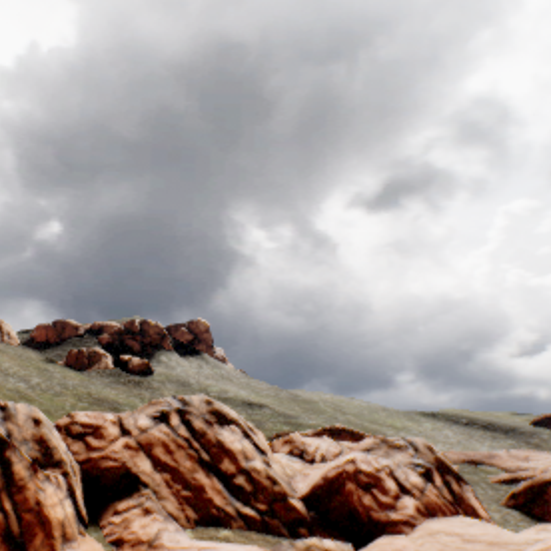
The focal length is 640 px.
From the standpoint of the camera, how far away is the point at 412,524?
4123cm

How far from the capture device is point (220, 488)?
39.0 metres

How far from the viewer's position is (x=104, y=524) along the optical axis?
33.5 meters

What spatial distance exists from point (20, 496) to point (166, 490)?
11042 millimetres

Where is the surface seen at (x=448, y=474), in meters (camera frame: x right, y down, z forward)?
(11.16, 13.53, 47.27)

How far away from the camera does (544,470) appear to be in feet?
212

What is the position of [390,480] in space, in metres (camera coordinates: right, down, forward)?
(6.87, 13.21, 44.09)

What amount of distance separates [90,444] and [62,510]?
958cm

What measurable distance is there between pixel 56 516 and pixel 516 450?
212ft

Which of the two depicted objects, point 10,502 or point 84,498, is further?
point 84,498

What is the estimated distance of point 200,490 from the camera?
38.4m

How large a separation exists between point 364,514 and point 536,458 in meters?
43.2

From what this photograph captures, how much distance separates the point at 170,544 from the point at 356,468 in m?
15.5

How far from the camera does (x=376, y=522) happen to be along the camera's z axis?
40.8 m

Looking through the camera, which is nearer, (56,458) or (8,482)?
(8,482)

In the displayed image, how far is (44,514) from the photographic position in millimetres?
28331

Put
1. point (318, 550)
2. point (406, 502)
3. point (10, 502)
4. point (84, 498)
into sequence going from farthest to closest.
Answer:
point (406, 502)
point (84, 498)
point (318, 550)
point (10, 502)

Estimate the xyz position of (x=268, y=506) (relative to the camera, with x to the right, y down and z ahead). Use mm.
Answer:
(-831, 13756, 39412)

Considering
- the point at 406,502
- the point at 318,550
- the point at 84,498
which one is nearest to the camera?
the point at 318,550

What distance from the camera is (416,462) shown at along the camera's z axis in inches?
1844

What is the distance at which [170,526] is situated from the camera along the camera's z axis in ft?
108

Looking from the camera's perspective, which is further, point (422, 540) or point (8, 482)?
point (422, 540)

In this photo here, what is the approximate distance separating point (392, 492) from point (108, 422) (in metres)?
18.6
